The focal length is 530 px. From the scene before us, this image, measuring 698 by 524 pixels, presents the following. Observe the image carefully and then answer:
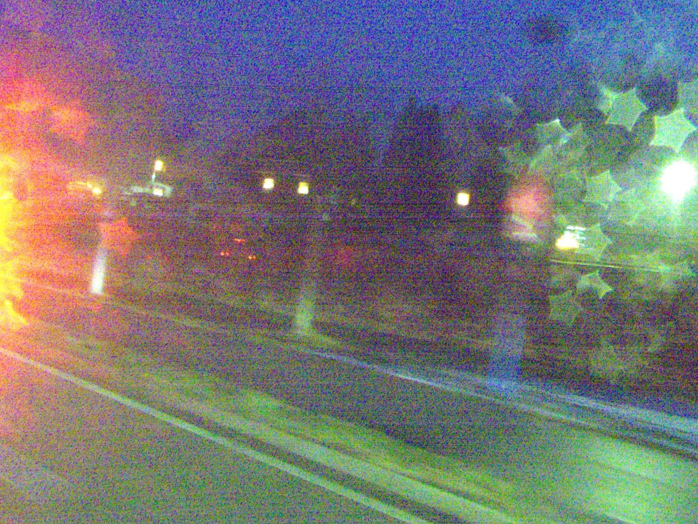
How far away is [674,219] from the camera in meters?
35.5

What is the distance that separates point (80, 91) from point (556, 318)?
43.3ft

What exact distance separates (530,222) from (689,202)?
3196 centimetres

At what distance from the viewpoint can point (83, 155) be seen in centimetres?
1294

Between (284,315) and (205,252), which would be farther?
(205,252)

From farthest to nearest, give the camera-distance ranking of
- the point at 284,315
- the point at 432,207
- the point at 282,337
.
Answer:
the point at 432,207 → the point at 284,315 → the point at 282,337

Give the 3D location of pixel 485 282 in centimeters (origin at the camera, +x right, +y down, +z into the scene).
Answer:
(417, 58, 1596)

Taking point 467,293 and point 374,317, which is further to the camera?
point 374,317

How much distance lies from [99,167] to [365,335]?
7844 millimetres

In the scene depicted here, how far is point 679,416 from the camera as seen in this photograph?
8.57 metres

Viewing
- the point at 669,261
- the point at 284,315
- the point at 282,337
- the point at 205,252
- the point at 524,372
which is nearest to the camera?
the point at 282,337

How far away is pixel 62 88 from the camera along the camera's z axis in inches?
483

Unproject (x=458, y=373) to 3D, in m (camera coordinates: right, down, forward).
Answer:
(2.12, 2.05, 10.05)

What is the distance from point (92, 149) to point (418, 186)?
28028 mm

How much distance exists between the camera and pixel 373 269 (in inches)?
686

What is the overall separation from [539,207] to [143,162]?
10.4 metres

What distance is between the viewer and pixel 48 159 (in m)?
12.3

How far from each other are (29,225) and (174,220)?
688 cm

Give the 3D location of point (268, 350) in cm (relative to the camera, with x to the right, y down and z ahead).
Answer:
(-124, 136, 858)

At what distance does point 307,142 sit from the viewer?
12.0 metres

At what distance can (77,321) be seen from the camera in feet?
29.2

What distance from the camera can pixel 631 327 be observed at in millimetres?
14100
